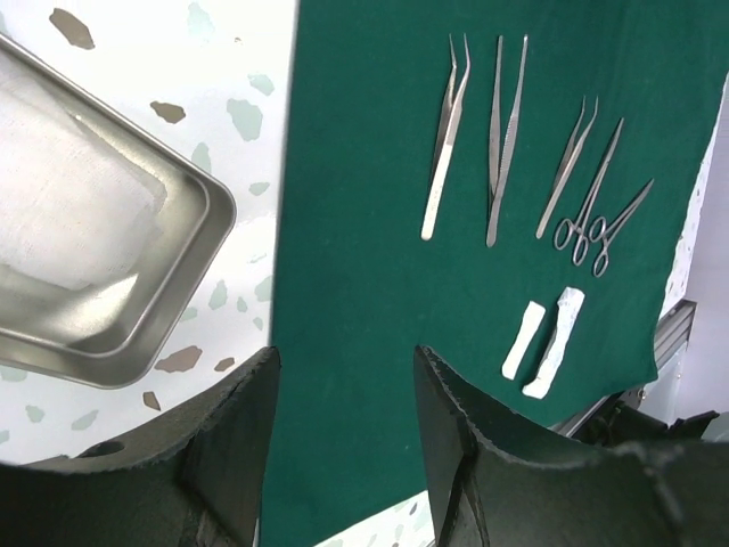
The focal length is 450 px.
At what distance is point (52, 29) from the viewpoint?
147mm

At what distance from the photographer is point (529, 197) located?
34.7 cm

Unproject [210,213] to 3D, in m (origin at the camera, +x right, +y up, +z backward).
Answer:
(-0.071, 0.028, -0.196)

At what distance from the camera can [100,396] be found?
187 millimetres

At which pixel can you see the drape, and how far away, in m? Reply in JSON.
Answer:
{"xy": [353, 285], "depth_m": 0.258}

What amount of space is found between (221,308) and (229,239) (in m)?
0.03

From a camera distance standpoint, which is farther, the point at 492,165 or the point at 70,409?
the point at 492,165

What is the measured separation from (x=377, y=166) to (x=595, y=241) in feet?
0.95

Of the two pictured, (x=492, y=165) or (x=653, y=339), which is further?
(x=653, y=339)

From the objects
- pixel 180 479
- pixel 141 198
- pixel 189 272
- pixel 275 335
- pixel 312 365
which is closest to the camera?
pixel 180 479

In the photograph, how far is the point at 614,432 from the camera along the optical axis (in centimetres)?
57.1

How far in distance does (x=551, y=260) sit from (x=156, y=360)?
0.33 m

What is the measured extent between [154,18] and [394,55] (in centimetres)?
11.8

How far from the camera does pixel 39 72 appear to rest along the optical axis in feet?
0.48

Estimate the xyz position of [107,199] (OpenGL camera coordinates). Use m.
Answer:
(-0.098, 0.029, -0.163)

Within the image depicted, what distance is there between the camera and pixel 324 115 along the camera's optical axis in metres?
0.22

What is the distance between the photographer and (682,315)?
0.72 meters

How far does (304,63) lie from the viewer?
20.4cm

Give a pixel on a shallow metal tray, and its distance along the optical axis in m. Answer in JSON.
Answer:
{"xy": [103, 228], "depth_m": 0.165}
